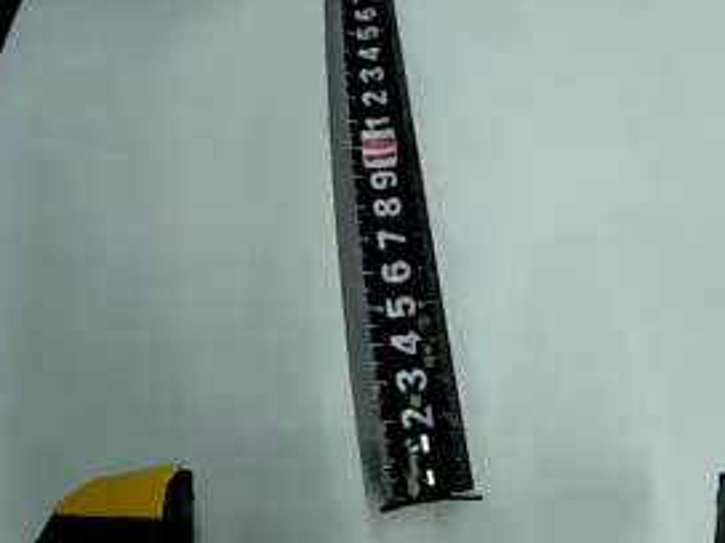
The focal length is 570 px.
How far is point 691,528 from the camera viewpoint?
134 mm

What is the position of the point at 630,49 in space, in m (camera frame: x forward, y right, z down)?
(0.186, 0.102, -0.085)

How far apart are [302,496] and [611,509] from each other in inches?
3.40

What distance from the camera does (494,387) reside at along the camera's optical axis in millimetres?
154

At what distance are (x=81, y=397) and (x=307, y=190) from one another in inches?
3.94

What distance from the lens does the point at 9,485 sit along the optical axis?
15.3 centimetres

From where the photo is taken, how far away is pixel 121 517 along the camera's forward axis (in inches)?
3.76

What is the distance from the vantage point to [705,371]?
149 millimetres

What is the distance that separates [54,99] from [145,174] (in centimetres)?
6.3

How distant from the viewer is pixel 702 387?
147 mm

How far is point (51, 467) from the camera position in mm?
155

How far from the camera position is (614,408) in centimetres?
14.9

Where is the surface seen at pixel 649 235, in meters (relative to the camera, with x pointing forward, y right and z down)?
(0.164, 0.091, -0.010)

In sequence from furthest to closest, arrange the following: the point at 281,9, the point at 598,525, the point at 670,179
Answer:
1. the point at 281,9
2. the point at 670,179
3. the point at 598,525

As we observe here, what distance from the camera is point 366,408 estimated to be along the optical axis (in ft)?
0.506

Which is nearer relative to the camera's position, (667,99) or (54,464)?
(54,464)

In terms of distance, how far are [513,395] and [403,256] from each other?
0.164 ft

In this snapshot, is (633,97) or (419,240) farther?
(633,97)

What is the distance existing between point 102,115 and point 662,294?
0.207 meters

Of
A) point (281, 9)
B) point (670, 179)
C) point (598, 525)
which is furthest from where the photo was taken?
point (281, 9)

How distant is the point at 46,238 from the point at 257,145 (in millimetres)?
84

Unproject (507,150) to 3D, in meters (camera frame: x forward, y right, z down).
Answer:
(0.176, 0.047, -0.039)

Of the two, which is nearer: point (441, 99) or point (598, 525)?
point (598, 525)
